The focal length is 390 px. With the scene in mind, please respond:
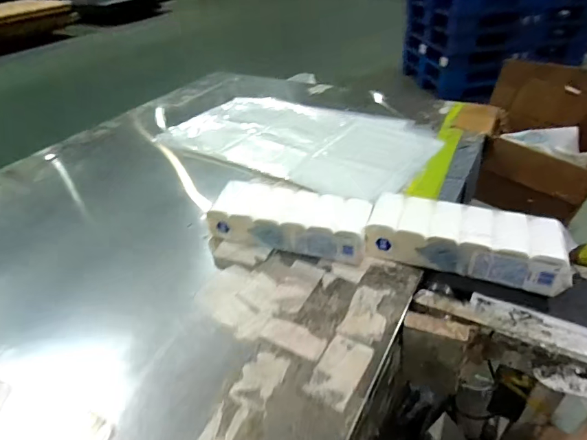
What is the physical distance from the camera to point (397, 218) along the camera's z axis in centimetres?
85.7

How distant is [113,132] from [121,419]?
1.227 meters

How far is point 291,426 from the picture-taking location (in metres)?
0.590

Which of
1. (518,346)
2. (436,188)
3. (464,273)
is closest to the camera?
(518,346)

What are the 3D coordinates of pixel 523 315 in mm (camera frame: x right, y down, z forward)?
(430, 178, 722)

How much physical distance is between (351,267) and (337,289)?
0.069 metres

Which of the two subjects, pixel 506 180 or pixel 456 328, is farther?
pixel 506 180

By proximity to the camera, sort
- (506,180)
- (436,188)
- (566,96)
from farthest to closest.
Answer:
(506,180)
(566,96)
(436,188)

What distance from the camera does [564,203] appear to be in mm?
1324

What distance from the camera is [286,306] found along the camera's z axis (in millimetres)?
782

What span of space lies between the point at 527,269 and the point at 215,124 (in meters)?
1.182

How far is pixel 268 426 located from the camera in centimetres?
59.2

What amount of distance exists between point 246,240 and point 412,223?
388 millimetres

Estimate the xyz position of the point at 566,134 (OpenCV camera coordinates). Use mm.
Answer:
(942, -296, 1334)

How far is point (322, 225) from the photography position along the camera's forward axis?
86.5cm

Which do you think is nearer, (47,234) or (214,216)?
(214,216)

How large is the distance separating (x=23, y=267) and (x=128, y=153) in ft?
2.160

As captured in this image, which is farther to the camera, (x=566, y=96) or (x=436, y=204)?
(x=566, y=96)

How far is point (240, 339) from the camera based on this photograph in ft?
2.379

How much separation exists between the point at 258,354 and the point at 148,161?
1073 millimetres

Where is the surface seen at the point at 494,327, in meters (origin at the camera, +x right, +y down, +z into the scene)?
(0.368, 0.197, 0.707)

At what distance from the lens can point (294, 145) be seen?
1.302 metres

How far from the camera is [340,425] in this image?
1.928ft
